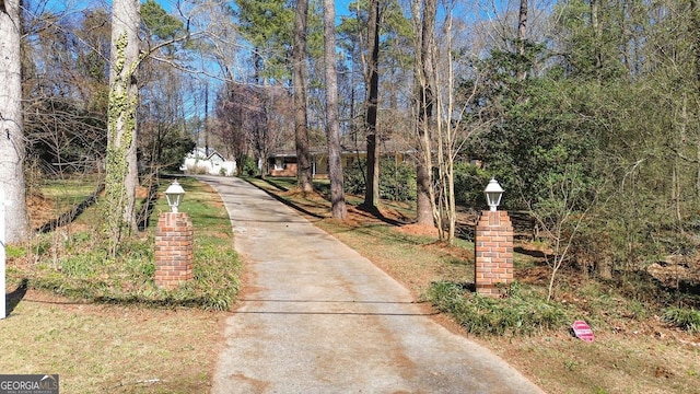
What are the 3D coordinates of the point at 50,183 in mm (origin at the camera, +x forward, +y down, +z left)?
(10633, -296, 6471)

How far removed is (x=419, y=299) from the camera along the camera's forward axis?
6914mm

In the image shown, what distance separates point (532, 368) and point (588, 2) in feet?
52.7

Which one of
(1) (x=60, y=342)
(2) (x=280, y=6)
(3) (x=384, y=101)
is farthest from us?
(2) (x=280, y=6)

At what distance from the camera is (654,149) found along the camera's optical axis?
754 centimetres

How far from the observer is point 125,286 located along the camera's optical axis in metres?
6.59

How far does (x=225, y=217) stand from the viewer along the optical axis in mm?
14711

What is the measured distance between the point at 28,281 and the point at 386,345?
507cm

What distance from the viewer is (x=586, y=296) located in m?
6.92

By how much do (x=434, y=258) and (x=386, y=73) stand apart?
13865 mm

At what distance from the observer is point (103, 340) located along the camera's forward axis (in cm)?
487

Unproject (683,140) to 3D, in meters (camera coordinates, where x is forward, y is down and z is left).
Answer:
(7.13, -0.82, -4.83)

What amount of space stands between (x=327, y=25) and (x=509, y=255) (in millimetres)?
11489

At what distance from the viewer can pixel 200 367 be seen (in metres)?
4.35

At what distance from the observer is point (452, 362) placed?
4676mm

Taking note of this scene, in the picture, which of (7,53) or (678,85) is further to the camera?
(7,53)

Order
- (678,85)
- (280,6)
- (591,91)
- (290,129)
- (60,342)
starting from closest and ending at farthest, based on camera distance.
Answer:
(60,342)
(678,85)
(591,91)
(280,6)
(290,129)

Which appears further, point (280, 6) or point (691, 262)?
point (280, 6)

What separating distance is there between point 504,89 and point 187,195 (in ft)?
41.8

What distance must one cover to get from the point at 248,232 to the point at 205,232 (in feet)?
3.70

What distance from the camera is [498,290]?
6.34 meters

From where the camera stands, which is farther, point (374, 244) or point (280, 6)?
point (280, 6)

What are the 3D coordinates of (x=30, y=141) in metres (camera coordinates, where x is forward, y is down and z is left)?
(9.48, -1.06, 6.17)
